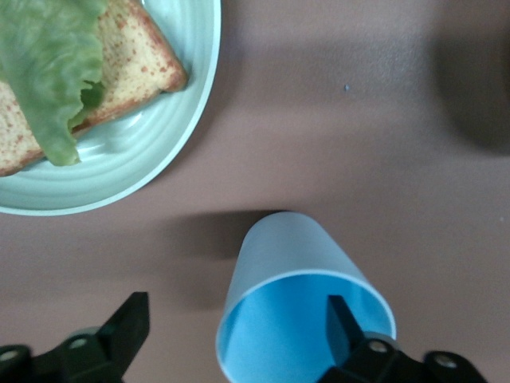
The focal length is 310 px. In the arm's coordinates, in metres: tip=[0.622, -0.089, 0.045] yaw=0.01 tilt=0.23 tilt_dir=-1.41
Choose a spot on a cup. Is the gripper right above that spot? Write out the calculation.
Cup: pixel (272, 341)
Spot straight below the gripper: (238, 311)
Offset right in the picture: about 0.019 m
Offset up in the picture: about -0.019 m
Picture right, in the arm's axes = (cos(yaw), sin(yaw)) = (cos(0.01), sin(0.01)) = (1.000, 0.010)
Picture up, in the arm's axes = (-sin(yaw), cos(yaw)) = (-0.010, 1.000)
Move = offset right * picture right + offset up * picture up = 0.019 * (1.000, 0.010) + (-0.019) * (-0.010, 1.000) = (0.019, -0.019) m
Target = tip + move = (0.622, -0.089) + (0.019, -0.019) = (0.641, -0.108) m
Distance to move = sqrt(0.019^2 + (-0.019)^2) = 0.027 m
Lined up (within 0.02 m)? 0.027 >= 0.02, so no
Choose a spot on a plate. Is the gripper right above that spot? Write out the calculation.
Plate: pixel (128, 151)
Spot straight below the gripper: (238, 311)
Offset right in the picture: about -0.060 m
Offset up in the picture: about 0.081 m
Picture right, in the arm's axes = (cos(yaw), sin(yaw)) = (cos(0.01), sin(0.01)) = (1.000, 0.010)
Picture up, in the arm's axes = (-sin(yaw), cos(yaw)) = (-0.010, 1.000)
Move = offset right * picture right + offset up * picture up = -0.060 * (1.000, 0.010) + 0.081 * (-0.010, 1.000) = (-0.061, 0.080) m
Target = tip + move = (0.622, -0.089) + (-0.061, 0.080) = (0.561, -0.009) m
Distance to move = sqrt((-0.061)^2 + 0.080^2) = 0.101 m
Lined up (within 0.02 m)? 0.101 >= 0.02, so no
